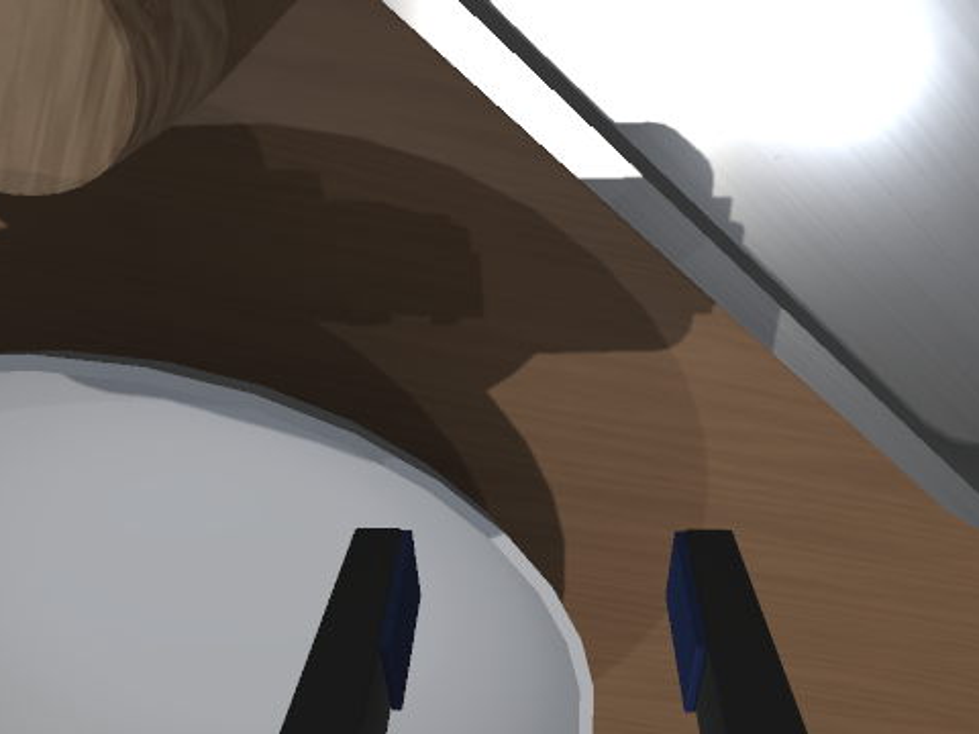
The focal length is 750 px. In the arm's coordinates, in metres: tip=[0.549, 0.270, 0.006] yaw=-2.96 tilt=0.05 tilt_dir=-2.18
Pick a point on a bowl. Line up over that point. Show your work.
Bowl: pixel (174, 557)
Where the gripper would land: (531, 317)
Offset right in the picture ≈ -0.091 m
Offset up in the picture ≈ -0.065 m
Picture right, in the arm's axes = (cos(yaw), sin(yaw)) = (cos(-2.96), sin(-2.96)) = (-0.984, -0.181)
Picture up, in the arm's axes = (-sin(yaw), cos(yaw)) = (0.181, -0.984)
Move = offset right · picture right + offset up · picture up = -0.091 · (-0.984, -0.181) + (-0.065) · (0.181, -0.984) = (0.078, 0.080) m
Target = tip + move = (0.549, 0.270) + (0.078, 0.080) = (0.627, 0.350) m
Distance to move = √(0.078² + 0.080²) = 0.112 m
Lined up already (within 0.02 m)? 0.112 ≥ 0.02, so no
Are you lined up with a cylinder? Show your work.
Cylinder: pixel (41, 82)
Where the gripper would land: (531, 317)
Offset right in the picture ≈ -0.063 m
Offset up in the picture ≈ 0.056 m
Picture right, in the arm's axes = (cos(yaw), sin(yaw)) = (cos(-2.96), sin(-2.96)) = (-0.984, -0.181)
Picture up, in the arm's axes = (-sin(yaw), cos(yaw)) = (0.181, -0.984)
Move = offset right · picture right + offset up · picture up = -0.063 · (-0.984, -0.181) + 0.056 · (0.181, -0.984) = (0.072, -0.044) m
Target = tip + move = (0.549, 0.270) + (0.072, -0.044) = (0.621, 0.226) m
Distance to move = √(0.072² + (-0.044)²) = 0.084 m
Lined up (within 0.02 m)? 0.084 ≥ 0.02, so no
